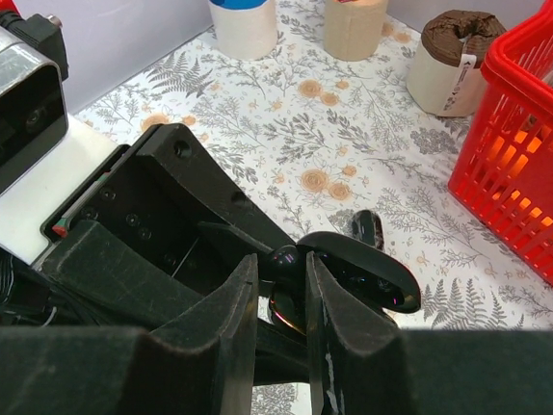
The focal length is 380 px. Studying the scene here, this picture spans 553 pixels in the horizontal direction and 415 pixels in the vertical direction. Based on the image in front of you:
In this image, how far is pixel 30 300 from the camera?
0.775 ft

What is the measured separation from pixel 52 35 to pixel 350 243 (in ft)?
0.411

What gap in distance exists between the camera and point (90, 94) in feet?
2.266

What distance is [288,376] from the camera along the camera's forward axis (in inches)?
6.35

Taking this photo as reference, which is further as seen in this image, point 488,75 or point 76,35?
point 76,35

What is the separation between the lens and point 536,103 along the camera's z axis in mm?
318

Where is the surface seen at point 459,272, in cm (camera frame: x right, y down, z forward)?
(24.0, 8.5, 48.7)

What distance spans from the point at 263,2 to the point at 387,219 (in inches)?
15.44

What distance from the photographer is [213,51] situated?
27.63 inches

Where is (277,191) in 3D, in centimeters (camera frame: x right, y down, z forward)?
(0.2, -2.4, 55.8)

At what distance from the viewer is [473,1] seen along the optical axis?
0.613 meters

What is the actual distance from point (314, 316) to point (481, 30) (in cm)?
58.1

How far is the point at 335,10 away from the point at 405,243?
385mm

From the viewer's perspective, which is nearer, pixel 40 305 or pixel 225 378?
pixel 225 378

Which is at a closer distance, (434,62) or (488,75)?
(488,75)

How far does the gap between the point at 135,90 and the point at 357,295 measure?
633 millimetres

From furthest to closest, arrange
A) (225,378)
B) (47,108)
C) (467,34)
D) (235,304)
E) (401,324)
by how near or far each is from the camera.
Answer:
(467,34) > (401,324) > (47,108) > (235,304) > (225,378)

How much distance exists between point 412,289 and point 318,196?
41.3 cm

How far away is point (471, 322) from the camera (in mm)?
458

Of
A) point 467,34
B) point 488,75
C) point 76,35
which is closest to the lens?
point 488,75

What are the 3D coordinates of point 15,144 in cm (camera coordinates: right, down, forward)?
(-8.2, -2.0, 12.0)

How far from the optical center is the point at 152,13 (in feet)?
2.258

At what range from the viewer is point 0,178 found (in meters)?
0.123
